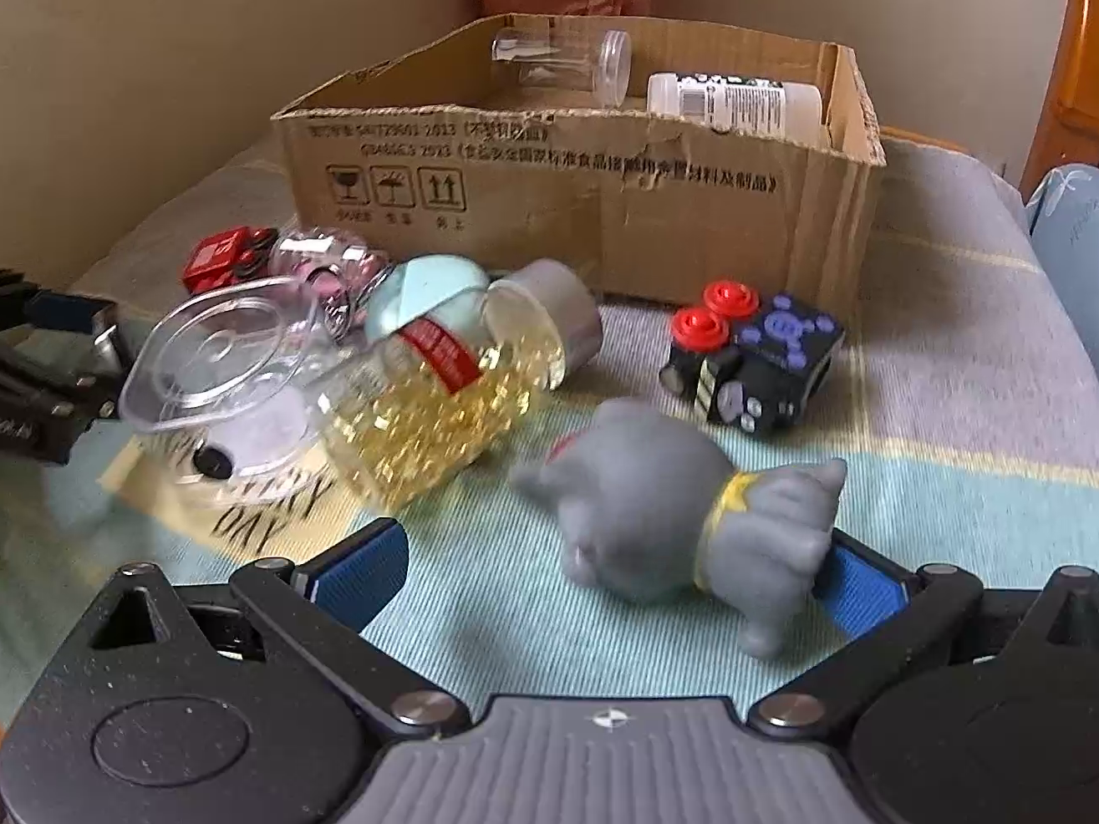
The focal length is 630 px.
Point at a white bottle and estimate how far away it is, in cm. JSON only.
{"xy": [758, 106], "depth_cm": 27.8}
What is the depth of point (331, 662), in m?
0.06
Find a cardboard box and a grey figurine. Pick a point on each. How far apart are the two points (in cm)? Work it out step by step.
Cardboard box: pixel (414, 151), depth ≈ 22.5 cm
Grey figurine: pixel (656, 513), depth ≈ 13.7 cm
Difference in the image plane ≈ 14.8 cm
Depth difference = 22.5 − 13.7 = 8.8 cm
Straight-line distance = √(difference in the image plane² + depth difference²) = √(14.8² + 8.8²) = 17.2 cm
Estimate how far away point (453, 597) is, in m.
0.16
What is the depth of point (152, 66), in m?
0.34
